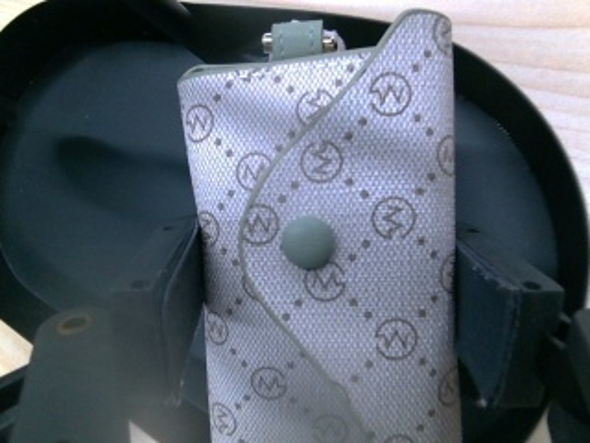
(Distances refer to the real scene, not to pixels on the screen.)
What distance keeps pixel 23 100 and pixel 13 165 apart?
0.126 ft

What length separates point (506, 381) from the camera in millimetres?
71

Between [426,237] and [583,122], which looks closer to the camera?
[426,237]

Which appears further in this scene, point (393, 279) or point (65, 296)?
point (65, 296)

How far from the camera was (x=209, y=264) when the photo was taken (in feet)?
0.289

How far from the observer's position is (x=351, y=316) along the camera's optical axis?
82mm

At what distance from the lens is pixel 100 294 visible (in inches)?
7.42

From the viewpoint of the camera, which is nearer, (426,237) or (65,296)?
(426,237)

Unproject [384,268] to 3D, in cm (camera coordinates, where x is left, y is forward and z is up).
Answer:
(-1.8, 8.0, -0.9)

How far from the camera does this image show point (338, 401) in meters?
0.084

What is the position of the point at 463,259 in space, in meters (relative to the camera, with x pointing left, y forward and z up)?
(-0.034, 0.082, -0.008)

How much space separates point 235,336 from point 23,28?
0.700 feet

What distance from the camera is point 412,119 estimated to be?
76mm

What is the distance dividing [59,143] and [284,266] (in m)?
0.192

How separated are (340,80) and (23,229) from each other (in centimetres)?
21.8

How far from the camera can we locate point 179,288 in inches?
2.95

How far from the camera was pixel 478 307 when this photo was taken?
77 millimetres

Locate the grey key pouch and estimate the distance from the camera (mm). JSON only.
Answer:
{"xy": [323, 250], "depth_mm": 79}
